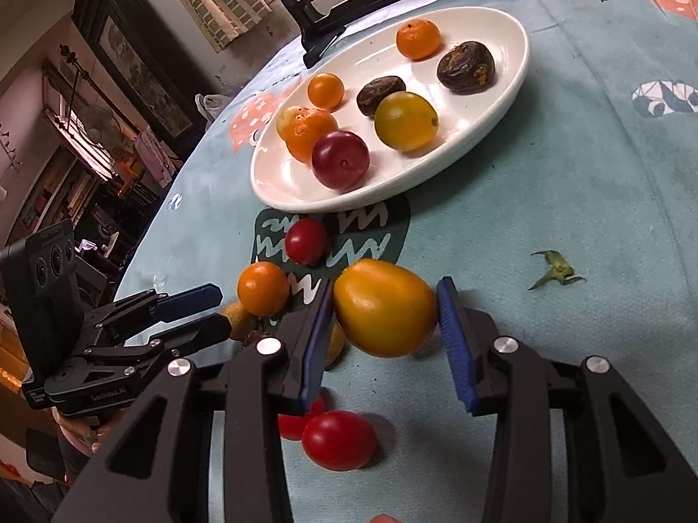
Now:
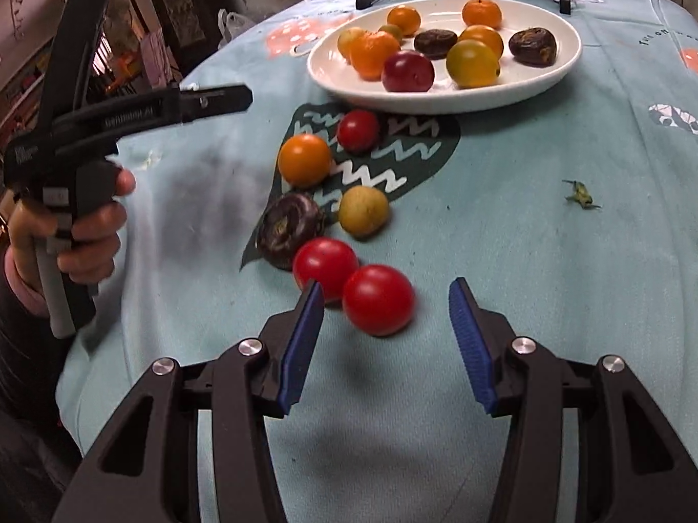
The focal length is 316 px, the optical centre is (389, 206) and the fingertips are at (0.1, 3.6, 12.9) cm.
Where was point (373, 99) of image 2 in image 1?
[307, 206]
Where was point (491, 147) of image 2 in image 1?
[443, 226]
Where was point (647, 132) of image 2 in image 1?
[636, 132]
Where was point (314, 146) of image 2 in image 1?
[264, 276]
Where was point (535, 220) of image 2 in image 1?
[502, 317]
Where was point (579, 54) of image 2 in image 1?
[528, 54]
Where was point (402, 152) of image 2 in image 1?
[354, 254]
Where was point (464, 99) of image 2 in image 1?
[403, 177]
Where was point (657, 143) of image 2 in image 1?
[652, 144]
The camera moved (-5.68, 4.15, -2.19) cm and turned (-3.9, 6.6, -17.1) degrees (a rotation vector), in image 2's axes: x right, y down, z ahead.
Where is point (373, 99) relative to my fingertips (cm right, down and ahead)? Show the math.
In image 1: (307, 206)
Lens distortion: small
With the camera's turn undone = (307, 206) rotated by (3.9, -6.6, 17.1) degrees = (274, 154)
Parallax in x = 274 − 373 = -99 px
Pixels from centre = 274 − 389 = -115 px
Depth = (focal length × move right − pixels from centre × move ahead) ÷ parallax = (316 × (-5.68) − (-115) × (-2.19)) ÷ (-99) = (-1794.88 − 251.85) ÷ (-99) = -2046.73 ÷ (-99) = 20.7 cm
Right of the camera ≈ -1.1 cm
Down from the camera ≈ -7.3 cm
Offset = (right, down, depth) − fingertips = (-1.1, -7.3, 20.7) − (0.1, 3.6, 12.9) = (-1.2, -10.9, 7.8) cm
Between the fingers? no
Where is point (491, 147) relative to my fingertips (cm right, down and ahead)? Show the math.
In image 1: (443, 226)
Lens distortion: small
With the camera's turn undone = (443, 226) rotated by (3.9, -6.6, 17.1) degrees = (402, 214)
Parallax in x = 402 − 491 = -89 px
Pixels from centre = 402 − 389 = 13 px
Depth = (focal length × move right − pixels from centre × move ahead) ÷ parallax = (316 × (-5.68) − 13 × (-2.19)) ÷ (-89) = (-1794.88 − (-28.47)) ÷ (-89) = -1766.41 ÷ (-89) = 19.8 cm
Right of the camera ≈ 6.7 cm
Down from the camera ≈ -3.9 cm
Offset = (right, down, depth) − fingertips = (6.7, -3.9, 19.8) − (0.1, 3.6, 12.9) = (6.6, -7.5, 6.9) cm
Between the fingers? no
